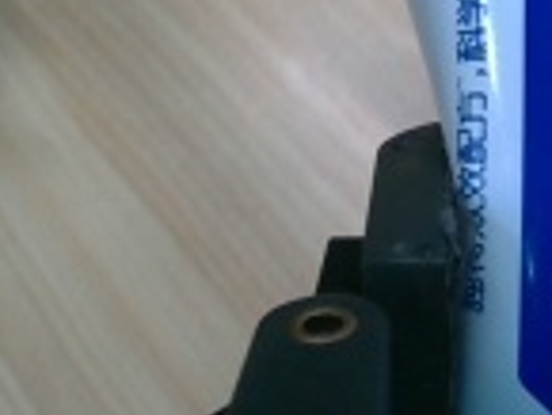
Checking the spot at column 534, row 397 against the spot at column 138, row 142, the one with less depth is the spot at column 534, row 397.
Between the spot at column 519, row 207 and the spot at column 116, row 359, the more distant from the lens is the spot at column 116, row 359.
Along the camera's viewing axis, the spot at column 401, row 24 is 0.314 m out.
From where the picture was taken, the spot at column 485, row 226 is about 0.082 m away.
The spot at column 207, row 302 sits 0.291 m from the camera.
